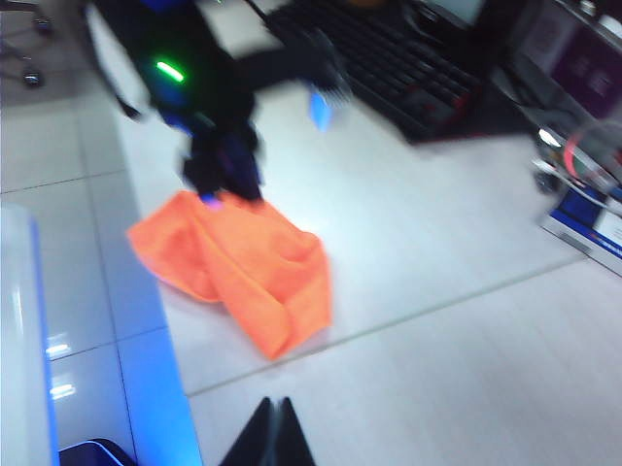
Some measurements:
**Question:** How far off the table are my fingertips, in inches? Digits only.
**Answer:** 12.3

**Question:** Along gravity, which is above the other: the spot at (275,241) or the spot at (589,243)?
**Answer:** spot at (275,241)

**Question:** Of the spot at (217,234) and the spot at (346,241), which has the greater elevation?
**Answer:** spot at (217,234)

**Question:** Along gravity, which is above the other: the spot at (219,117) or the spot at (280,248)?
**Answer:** spot at (219,117)

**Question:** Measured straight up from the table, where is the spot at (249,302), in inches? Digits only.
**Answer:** 1.2

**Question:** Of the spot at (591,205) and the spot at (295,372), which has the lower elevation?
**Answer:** spot at (295,372)

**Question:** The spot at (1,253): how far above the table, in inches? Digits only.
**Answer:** 1.1

